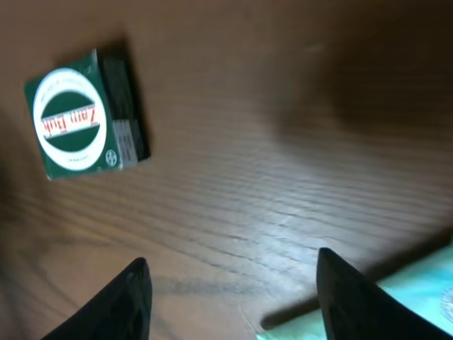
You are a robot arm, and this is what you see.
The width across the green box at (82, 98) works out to 7 cm.
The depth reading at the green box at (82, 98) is 17 cm.
